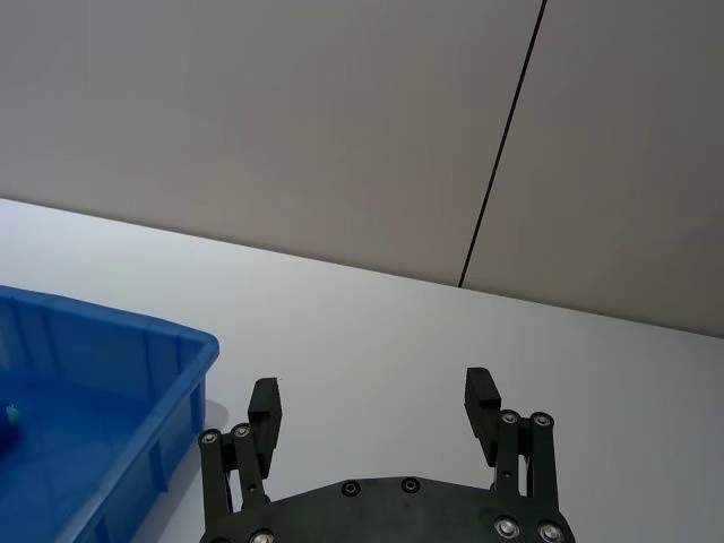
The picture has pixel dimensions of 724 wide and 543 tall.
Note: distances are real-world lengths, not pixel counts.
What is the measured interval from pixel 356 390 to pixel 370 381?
0.02 metres

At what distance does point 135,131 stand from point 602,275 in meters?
0.59

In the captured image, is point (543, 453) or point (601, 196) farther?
point (601, 196)

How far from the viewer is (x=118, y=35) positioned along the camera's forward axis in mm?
475

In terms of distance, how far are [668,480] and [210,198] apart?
0.54m

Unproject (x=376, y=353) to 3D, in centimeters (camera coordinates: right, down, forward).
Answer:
(1.5, 7.8, 42.7)

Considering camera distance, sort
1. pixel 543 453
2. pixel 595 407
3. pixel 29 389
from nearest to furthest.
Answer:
pixel 543 453
pixel 29 389
pixel 595 407

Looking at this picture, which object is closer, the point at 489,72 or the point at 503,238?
the point at 489,72

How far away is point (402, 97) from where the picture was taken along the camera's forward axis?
0.47m

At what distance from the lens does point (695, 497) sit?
0.33 metres

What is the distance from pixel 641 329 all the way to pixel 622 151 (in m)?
0.22

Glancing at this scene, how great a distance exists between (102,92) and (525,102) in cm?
47.1

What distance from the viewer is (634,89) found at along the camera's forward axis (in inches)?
17.35

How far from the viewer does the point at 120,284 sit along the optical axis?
1.503 feet

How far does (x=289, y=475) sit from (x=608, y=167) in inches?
17.41

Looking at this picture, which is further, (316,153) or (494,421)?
(316,153)

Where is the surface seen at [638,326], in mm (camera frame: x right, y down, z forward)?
(346, 68, 550)

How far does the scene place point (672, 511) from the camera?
319mm

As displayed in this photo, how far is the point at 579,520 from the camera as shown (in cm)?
30.2

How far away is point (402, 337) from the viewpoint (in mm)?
454

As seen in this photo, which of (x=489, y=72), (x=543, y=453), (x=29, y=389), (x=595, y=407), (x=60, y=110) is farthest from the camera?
(x=60, y=110)

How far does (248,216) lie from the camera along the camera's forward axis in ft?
1.84

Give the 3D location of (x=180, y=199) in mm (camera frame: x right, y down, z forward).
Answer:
(-226, -91, 560)
